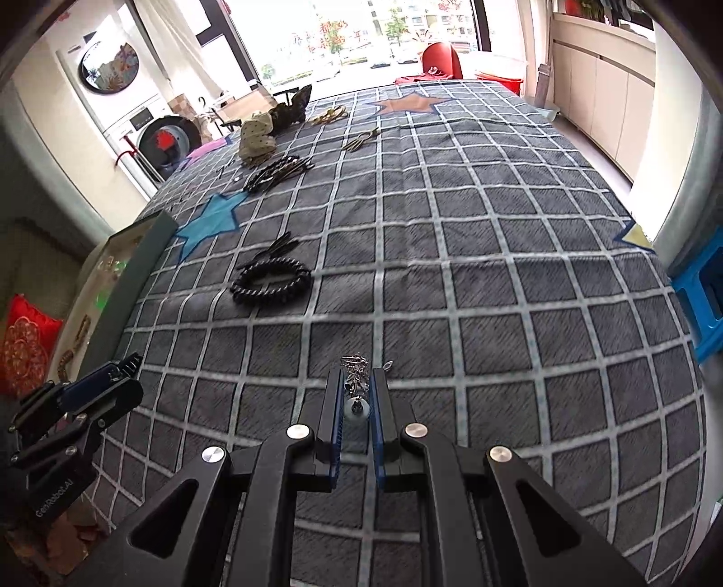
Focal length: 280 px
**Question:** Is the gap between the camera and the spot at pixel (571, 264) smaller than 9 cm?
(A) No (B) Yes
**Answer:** (A) No

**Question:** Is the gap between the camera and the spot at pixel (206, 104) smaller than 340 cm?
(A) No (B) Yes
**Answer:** (B) Yes

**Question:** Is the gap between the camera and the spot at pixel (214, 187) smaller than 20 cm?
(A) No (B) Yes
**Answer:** (A) No

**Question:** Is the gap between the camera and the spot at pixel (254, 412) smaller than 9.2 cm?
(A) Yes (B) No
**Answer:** (B) No

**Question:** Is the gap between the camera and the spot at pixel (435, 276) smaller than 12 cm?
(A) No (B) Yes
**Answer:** (A) No

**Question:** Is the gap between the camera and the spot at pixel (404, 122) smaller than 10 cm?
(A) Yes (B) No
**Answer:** (B) No

